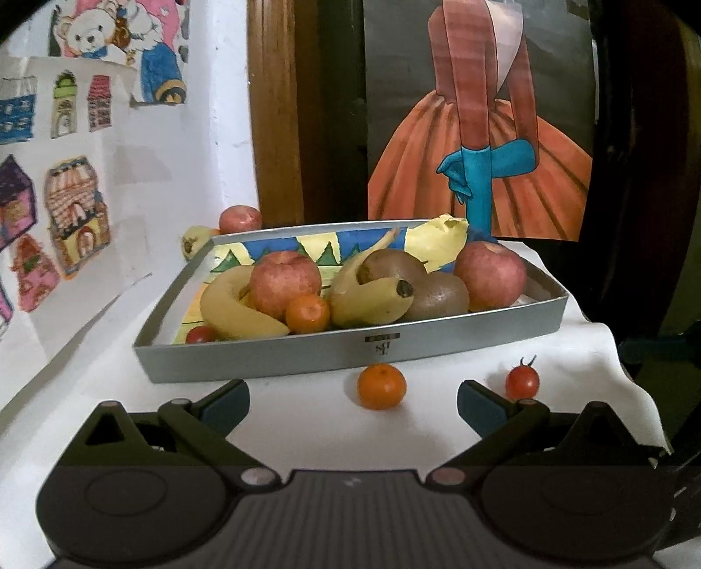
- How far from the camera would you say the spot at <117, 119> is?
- Close to 23.5 centimeters.
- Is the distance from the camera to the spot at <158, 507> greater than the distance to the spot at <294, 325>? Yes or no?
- no
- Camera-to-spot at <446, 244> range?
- About 42.4 centimeters.
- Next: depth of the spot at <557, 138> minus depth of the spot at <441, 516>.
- The spot at <557, 138> is 55.8 centimeters farther back.
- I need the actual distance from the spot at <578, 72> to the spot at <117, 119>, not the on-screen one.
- Around 94.0 centimeters, point to point.
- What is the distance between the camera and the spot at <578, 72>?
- Roughly 50.0 centimeters.
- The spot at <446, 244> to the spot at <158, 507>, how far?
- They're about 43.2 centimeters apart.
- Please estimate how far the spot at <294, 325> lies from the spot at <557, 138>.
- Close to 78.3 centimeters.
